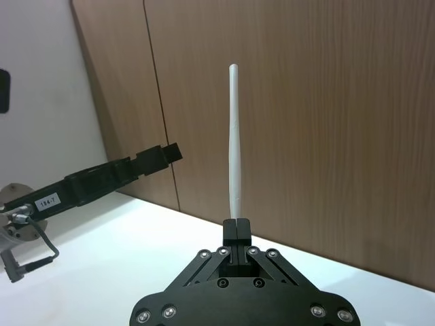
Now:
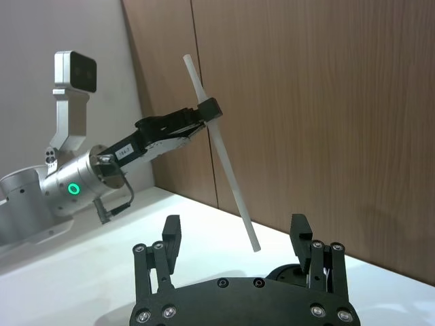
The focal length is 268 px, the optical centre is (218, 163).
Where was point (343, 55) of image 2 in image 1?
[291, 62]
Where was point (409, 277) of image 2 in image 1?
[355, 268]
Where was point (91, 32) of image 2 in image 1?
[36, 30]
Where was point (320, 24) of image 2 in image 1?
[269, 31]
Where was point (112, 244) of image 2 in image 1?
[67, 256]
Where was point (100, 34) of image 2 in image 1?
[47, 33]
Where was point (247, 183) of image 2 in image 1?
[207, 186]
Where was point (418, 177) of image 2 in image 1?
[359, 176]
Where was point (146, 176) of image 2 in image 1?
hidden
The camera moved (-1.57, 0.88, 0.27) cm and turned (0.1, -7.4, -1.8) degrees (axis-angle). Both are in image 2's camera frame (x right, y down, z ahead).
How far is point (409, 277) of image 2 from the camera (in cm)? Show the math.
Match in image 1: (355, 268)
Lens distortion: small
Without the rotation = (355, 268) rotated by (-0.1, 7.4, 1.8) degrees = (398, 282)
Parallax in x = 398 - 409 = -11 px
Pixels from centre = 398 - 218 = 180 px
Depth = (focal length * move right - pixels from centre * move ahead) / parallax = (268 * (-1.57) - 180 * 0.27) / (-11) = (-420.76 - 48.6) / (-11) = -469.36 / (-11) = 42.7 cm
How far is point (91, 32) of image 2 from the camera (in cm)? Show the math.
Match in image 1: (36, 30)
Lens distortion: small
Without the rotation = (36, 30) rotated by (-0.1, 7.4, 1.8) degrees = (87, 35)
Parallax in x = 87 - 91 = -4 px, too small to triangulate
Depth by eye: about 80.5 cm
